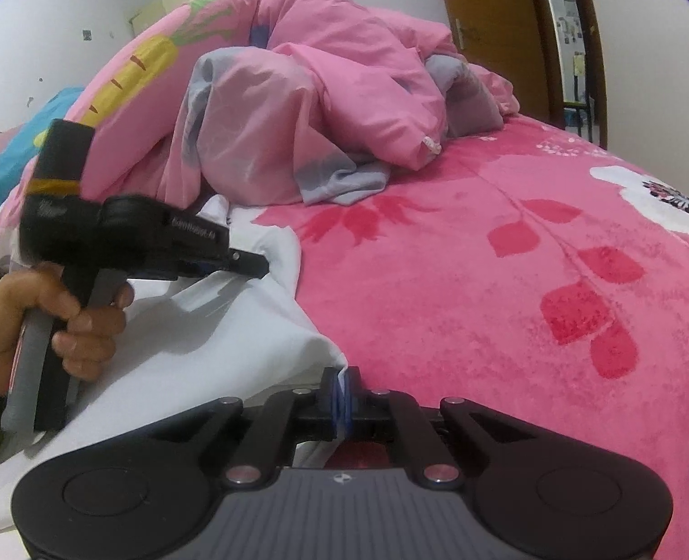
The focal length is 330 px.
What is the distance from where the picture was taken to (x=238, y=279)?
23.3 centimetres

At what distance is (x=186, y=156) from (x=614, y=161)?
1.907 feet

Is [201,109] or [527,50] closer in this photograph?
[201,109]

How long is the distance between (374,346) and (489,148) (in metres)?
0.41

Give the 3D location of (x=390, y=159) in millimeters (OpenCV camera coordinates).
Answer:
(50, -131, 353)

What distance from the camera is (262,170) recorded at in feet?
1.20

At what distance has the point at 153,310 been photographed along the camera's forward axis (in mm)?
221

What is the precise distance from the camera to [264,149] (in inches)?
13.76

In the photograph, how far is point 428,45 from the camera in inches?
17.44

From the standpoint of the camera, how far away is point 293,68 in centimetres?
31.1

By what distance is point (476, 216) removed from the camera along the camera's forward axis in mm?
271

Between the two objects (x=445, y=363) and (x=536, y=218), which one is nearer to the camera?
(x=445, y=363)

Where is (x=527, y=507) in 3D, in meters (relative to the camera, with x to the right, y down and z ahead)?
(0.032, 0.039, 0.043)

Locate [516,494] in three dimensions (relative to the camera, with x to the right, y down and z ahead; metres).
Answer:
(0.031, 0.038, 0.046)

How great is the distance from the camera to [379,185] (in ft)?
1.16

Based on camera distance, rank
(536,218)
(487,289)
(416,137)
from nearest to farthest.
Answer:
(487,289), (536,218), (416,137)

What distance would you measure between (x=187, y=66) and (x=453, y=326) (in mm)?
501

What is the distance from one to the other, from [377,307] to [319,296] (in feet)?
0.14

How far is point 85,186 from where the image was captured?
36.3 centimetres

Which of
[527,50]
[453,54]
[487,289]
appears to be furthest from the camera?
[527,50]

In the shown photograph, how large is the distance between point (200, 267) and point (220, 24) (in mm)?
454

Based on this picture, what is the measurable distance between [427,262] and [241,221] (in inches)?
9.22

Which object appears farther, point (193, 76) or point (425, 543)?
point (193, 76)
